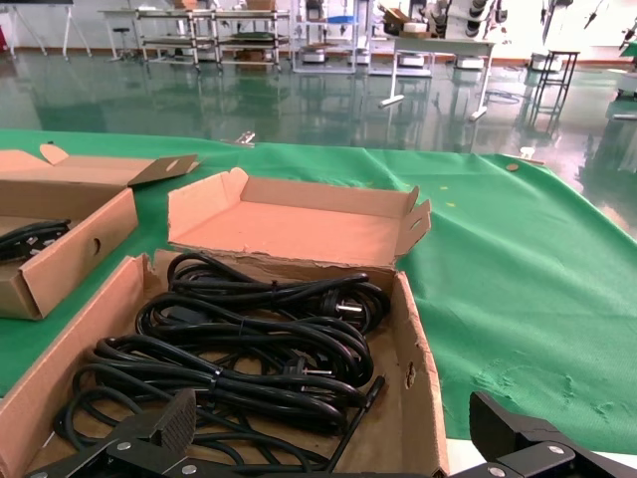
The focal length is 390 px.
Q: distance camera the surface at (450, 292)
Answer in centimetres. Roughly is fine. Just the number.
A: 39
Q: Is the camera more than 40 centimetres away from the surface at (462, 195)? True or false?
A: True
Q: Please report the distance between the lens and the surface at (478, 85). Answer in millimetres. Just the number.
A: 4128
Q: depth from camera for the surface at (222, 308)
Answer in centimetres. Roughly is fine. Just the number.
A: 33
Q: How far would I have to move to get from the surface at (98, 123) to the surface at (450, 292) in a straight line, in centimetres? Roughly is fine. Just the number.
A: 356
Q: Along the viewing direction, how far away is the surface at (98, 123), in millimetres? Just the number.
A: 3184
